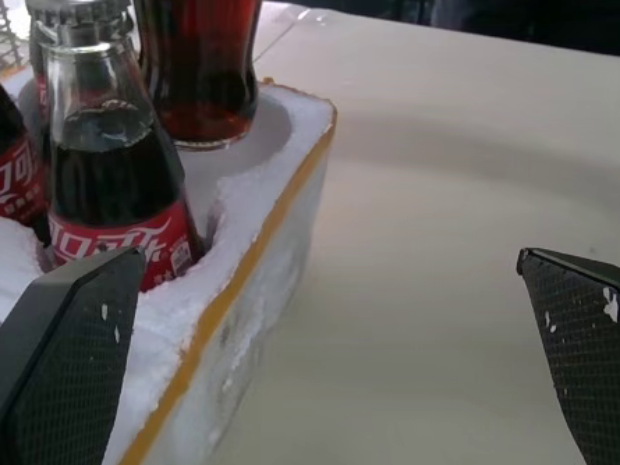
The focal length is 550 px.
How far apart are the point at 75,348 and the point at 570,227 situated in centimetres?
37.3

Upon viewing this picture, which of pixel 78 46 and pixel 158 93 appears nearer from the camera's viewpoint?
pixel 78 46

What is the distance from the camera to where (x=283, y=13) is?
2.163 feet

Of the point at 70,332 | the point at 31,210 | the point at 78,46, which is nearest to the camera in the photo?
the point at 70,332

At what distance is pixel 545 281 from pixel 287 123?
0.600ft

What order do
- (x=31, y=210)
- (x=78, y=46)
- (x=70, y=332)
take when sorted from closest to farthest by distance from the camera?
(x=70, y=332) → (x=78, y=46) → (x=31, y=210)

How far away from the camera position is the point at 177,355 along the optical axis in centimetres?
16.9

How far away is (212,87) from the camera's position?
22.8cm

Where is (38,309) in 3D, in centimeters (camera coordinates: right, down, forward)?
(-3.5, 1.0, 7.0)

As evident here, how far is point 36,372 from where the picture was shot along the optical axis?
0.061 m

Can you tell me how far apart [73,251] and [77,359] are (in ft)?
0.395

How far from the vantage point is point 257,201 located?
0.711ft

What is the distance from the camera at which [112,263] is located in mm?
88

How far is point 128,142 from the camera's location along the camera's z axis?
17.0 centimetres

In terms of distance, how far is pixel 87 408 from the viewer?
74 millimetres

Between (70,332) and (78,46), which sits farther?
(78,46)

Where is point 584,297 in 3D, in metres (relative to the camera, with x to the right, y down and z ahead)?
(0.042, 0.010, 0.086)

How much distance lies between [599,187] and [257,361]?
0.983 feet

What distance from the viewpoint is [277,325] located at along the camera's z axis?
0.975 ft

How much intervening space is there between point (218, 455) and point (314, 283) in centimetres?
11.5

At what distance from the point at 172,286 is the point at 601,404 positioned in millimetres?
137

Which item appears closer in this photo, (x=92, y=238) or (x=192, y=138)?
(x=92, y=238)

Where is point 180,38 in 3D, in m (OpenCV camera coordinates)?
(-0.051, -0.077, 0.212)
